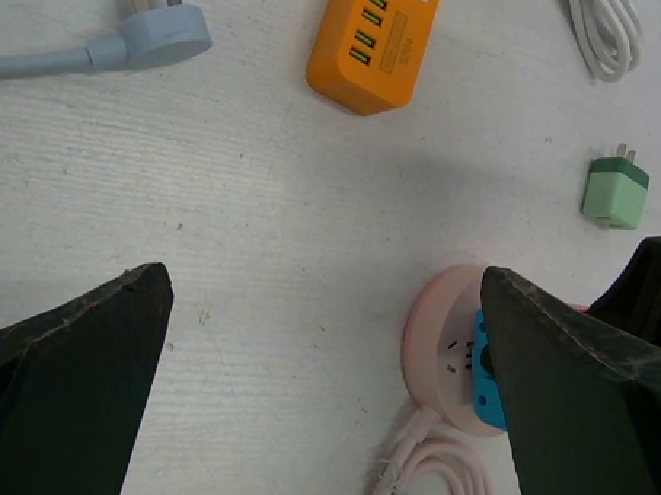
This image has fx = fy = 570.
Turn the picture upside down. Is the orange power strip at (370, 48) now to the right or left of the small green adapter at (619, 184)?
right

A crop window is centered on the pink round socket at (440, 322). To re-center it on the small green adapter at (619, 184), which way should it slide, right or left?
right

